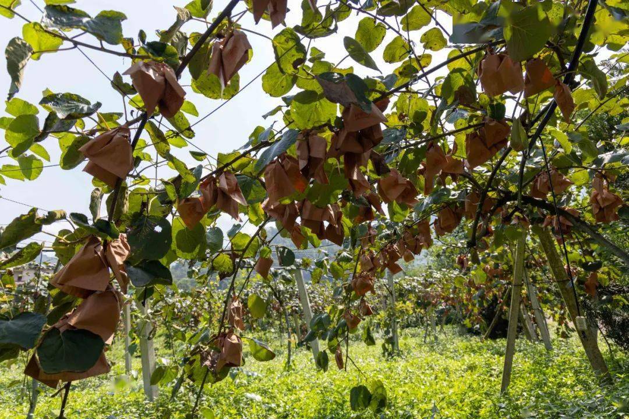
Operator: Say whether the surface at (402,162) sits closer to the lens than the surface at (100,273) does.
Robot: no
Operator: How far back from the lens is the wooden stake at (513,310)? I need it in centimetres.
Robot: 428.0 cm
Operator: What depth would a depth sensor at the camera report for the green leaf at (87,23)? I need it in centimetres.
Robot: 87.6 cm
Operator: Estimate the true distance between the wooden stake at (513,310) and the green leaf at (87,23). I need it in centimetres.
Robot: 432.4 cm
